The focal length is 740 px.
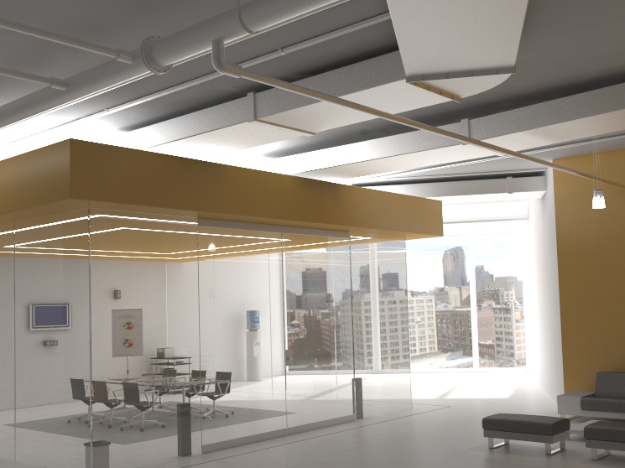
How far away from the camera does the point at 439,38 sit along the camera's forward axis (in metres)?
6.07

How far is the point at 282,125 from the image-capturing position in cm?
878

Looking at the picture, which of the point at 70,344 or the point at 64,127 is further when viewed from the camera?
the point at 64,127

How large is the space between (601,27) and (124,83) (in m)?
4.88

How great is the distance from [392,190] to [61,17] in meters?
9.45

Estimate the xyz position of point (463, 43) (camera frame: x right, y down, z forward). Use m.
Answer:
(1.25, -1.58, 6.20)

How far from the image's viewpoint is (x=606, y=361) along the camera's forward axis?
12.5 meters

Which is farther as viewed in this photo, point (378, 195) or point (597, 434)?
point (378, 195)

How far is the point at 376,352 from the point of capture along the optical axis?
13.4m

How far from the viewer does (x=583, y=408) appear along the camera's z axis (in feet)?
38.2

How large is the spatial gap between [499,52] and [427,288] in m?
15.6

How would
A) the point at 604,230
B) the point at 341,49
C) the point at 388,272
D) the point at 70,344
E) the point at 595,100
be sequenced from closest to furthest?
the point at 341,49
the point at 595,100
the point at 70,344
the point at 604,230
the point at 388,272

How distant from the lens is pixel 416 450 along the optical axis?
32.5 ft

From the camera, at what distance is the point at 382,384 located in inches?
528

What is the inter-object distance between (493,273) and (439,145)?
1215 centimetres

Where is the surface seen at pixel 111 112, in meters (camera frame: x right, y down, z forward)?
(-2.50, -1.51, 9.37)

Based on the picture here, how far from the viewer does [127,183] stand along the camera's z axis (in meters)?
9.12

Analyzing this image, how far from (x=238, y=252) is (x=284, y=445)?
9.52 feet

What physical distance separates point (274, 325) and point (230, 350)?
0.98 meters

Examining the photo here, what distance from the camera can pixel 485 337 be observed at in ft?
69.3

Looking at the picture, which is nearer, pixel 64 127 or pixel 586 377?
pixel 64 127

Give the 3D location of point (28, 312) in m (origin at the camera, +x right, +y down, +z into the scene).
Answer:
(-3.84, 1.06, 10.09)

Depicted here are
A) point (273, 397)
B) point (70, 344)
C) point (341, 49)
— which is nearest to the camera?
point (341, 49)
